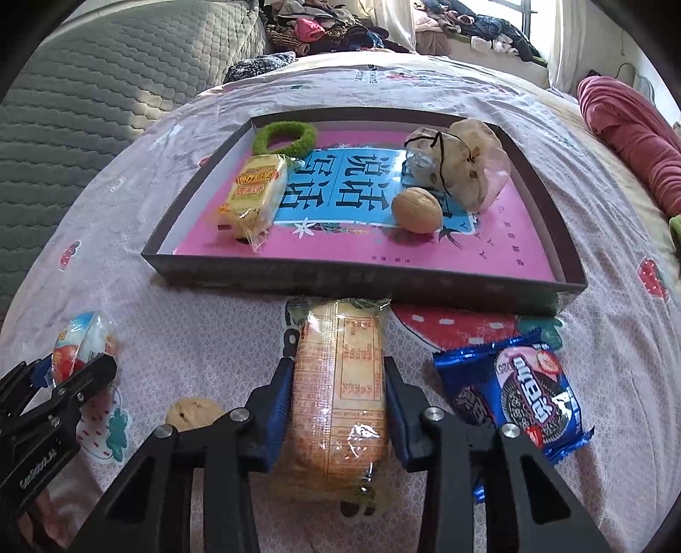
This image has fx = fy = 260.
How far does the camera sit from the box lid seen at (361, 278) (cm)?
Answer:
roughly 13.4 cm
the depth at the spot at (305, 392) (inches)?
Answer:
roughly 3.7 in
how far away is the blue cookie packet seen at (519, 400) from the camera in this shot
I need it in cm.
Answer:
roughly 8.5 cm
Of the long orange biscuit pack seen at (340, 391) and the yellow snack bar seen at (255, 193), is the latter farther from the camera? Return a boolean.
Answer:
true
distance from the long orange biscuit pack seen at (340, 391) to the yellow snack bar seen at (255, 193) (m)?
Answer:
roughly 0.147 m
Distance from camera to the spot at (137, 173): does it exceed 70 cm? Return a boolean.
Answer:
false
